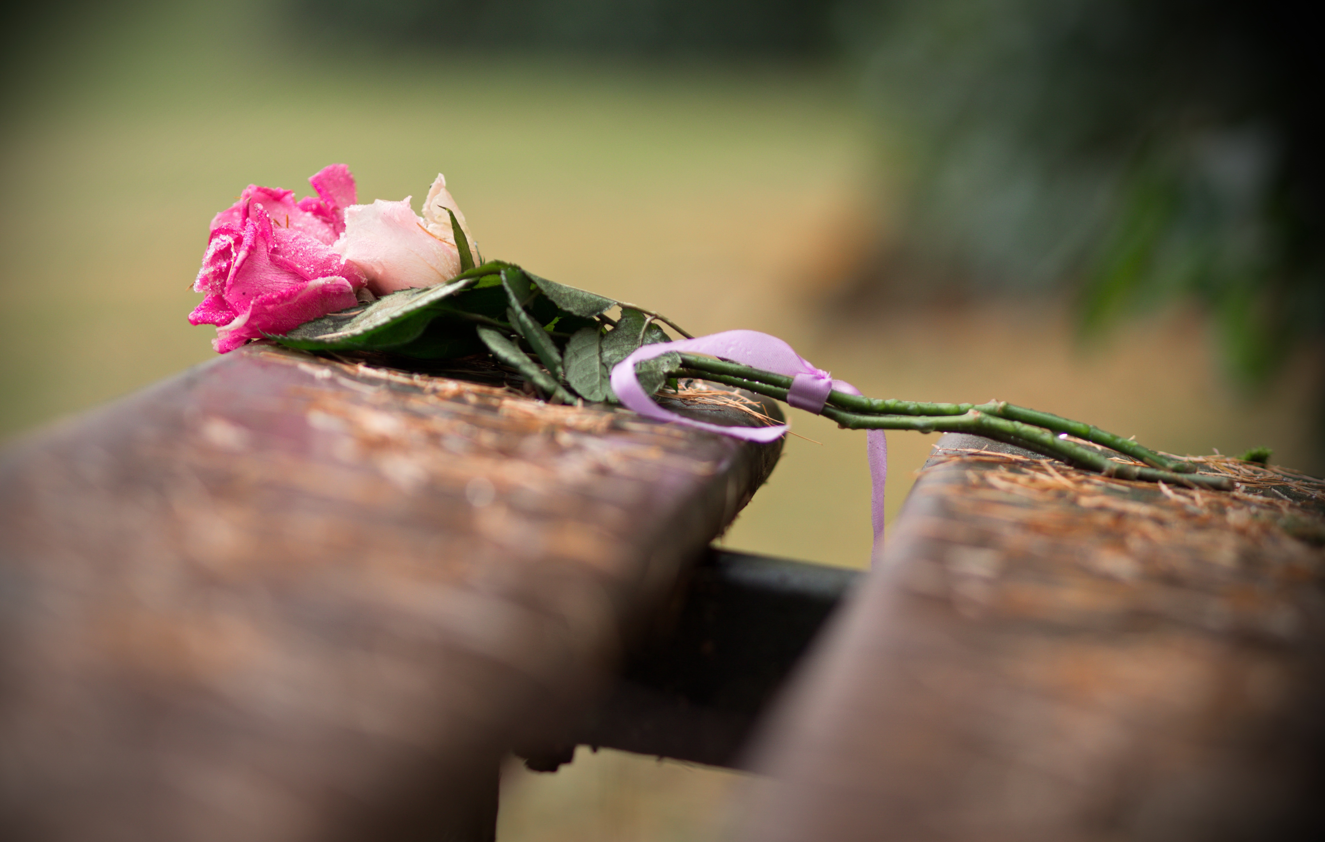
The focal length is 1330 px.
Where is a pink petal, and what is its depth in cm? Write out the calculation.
Pixel: (285, 310)
Edge pixels: (212, 341), (349, 285)
Apparent size = √((349 - 212)² + (341 - 285)²) = 148 px
True size ≈ 5.0 cm
Depth = focal length × true size / apparent size = 1330 × 5.0 / 148 = 44.9 cm
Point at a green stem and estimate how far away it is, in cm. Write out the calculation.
Pixel: (962, 426)
Edge pixels: (684, 370), (1232, 486)
Apparent size = √((1232 - 684)² + (486 - 370)²) = 560 px
True size ≈ 18.3 cm
Depth = focal length × true size / apparent size = 1330 × 18.3 / 560 = 43.5 cm
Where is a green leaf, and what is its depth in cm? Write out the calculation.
Pixel: (375, 321)
Edge pixels: (280, 342), (471, 284)
Apparent size = √((471 - 280)² + (342 - 284)²) = 200 px
True size ≈ 6.5 cm
Depth = focal length × true size / apparent size = 1330 × 6.5 / 200 = 43.2 cm
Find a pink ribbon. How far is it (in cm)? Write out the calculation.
Pixel: (765, 360)
Edge pixels: (637, 349), (887, 447)
Apparent size = √((887 - 637)² + (447 - 349)²) = 269 px
True size ≈ 9.1 cm
Depth = focal length × true size / apparent size = 1330 × 9.1 / 269 = 45.0 cm
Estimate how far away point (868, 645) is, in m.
0.314
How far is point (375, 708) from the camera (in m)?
0.288
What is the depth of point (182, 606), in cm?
30.5
